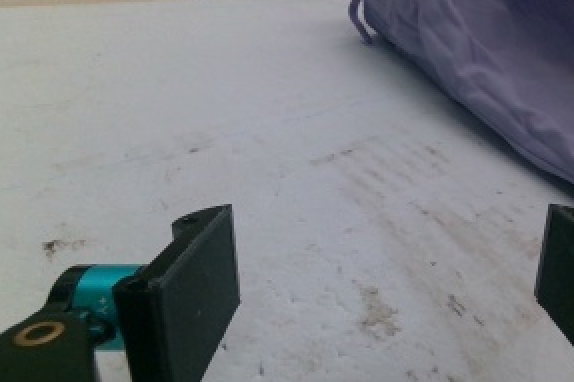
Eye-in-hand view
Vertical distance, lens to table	12.4 cm
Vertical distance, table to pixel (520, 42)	3.2 cm
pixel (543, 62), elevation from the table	2.4 cm
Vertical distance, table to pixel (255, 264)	0.0 cm
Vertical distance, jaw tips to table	4.4 cm
